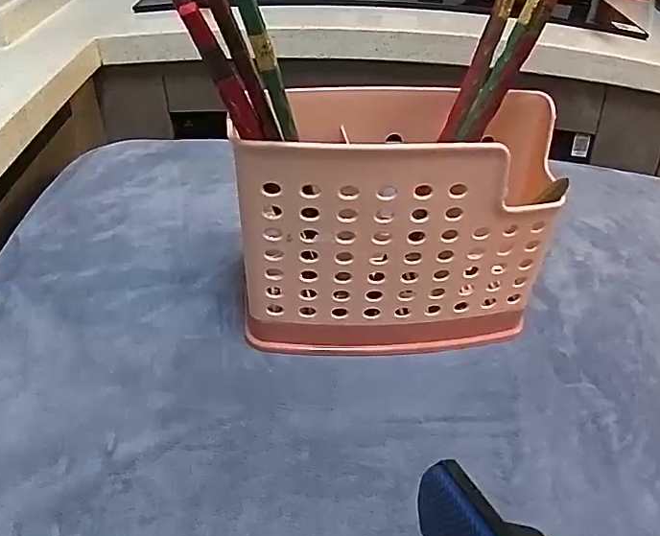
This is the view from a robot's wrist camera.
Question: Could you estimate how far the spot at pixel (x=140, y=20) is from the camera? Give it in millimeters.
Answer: 723 millimeters

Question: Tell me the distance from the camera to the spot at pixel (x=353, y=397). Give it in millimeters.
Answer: 338 millimeters

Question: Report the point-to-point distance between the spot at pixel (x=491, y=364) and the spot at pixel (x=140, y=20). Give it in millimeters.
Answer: 639 millimeters

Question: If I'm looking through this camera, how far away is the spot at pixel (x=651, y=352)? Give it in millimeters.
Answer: 376 millimeters

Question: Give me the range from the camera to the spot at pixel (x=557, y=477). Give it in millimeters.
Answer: 302 millimeters

